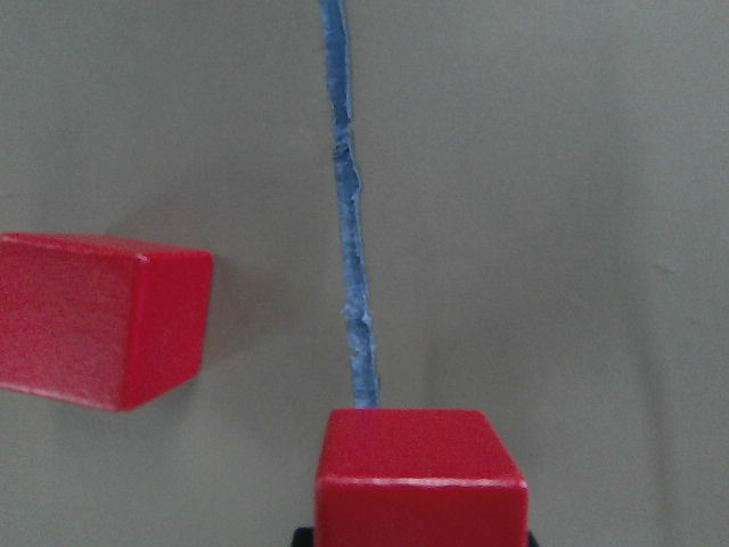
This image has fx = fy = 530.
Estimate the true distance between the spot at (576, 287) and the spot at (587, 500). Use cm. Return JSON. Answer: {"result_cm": 7.8}
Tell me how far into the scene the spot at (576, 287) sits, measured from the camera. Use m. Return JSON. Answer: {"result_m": 0.188}
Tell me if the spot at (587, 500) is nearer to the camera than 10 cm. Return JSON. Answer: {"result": false}
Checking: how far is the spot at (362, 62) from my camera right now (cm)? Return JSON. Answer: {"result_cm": 19.3}
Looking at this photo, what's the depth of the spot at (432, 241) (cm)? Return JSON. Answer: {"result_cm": 19.4}
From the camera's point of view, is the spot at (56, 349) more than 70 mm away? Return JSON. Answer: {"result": true}
